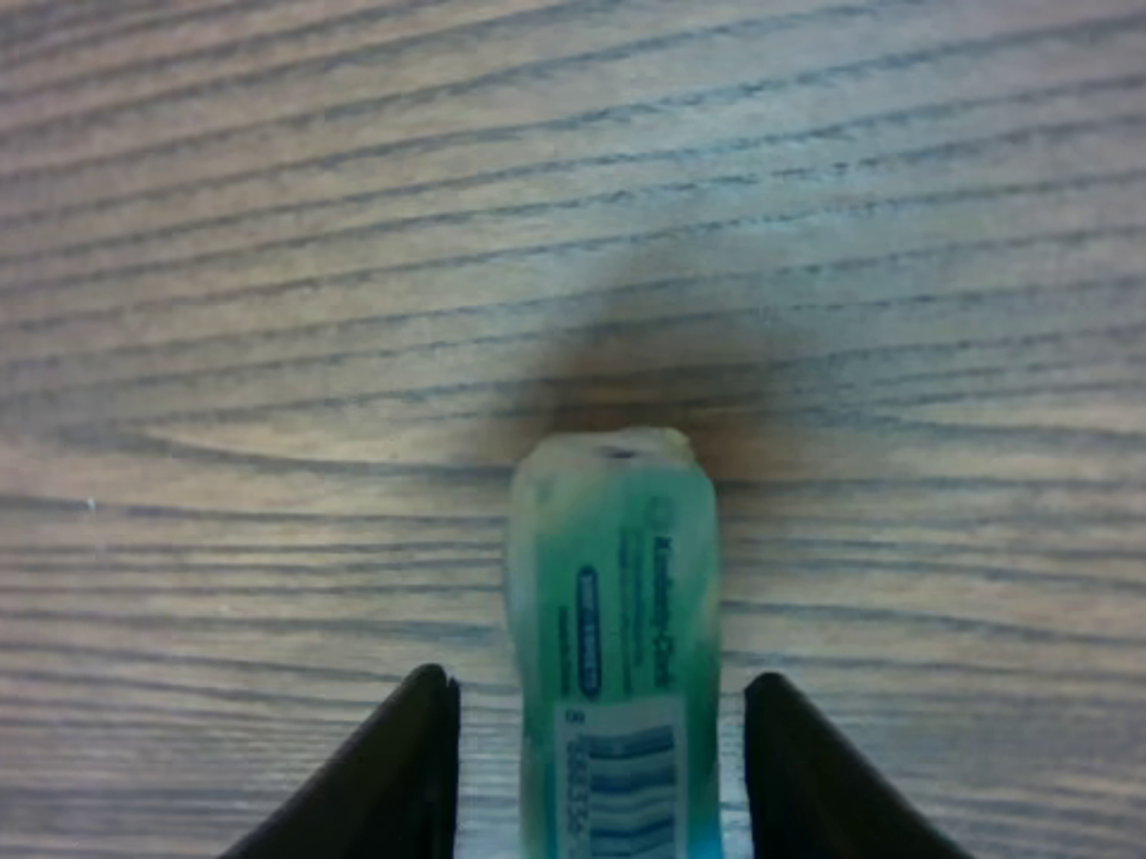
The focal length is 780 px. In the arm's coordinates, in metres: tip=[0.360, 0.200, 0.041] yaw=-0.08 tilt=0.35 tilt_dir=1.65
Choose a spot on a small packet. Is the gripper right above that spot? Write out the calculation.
Small packet: pixel (612, 516)
Spot straight below the gripper: (622, 709)
Gap right in the picture ~ 0.000 m
Gap up in the picture ~ 0.027 m
Picture right, in the arm's axes = (cos(yaw), sin(yaw)) = (cos(-0.08), sin(-0.08)) = (0.997, -0.080)
Picture up, in the arm's axes = (-sin(yaw), cos(yaw)) = (0.080, 0.997)
Move = gap right * picture right + gap up * picture up = 0.000 * (0.997, -0.080) + 0.027 * (0.080, 0.997) = (0.002, 0.027) m
Target = tip + move = (0.360, 0.200) + (0.002, 0.027) = (0.362, 0.227) m
Length of the move = sqrt(0.002**2 + 0.027**2) = 0.027 m
Lined up (within 0.02 m)? 0.027 >= 0.02, so no
